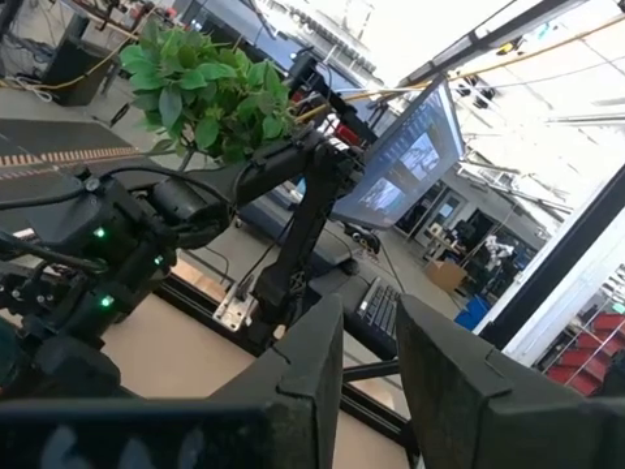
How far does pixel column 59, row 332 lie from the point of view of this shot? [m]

~0.388 m

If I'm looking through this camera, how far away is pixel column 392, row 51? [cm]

~502.8 cm

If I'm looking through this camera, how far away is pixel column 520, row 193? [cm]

~525.5 cm

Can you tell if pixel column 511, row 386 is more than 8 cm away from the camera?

nope

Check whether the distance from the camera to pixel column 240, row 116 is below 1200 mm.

yep

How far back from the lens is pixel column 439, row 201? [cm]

~567.8 cm

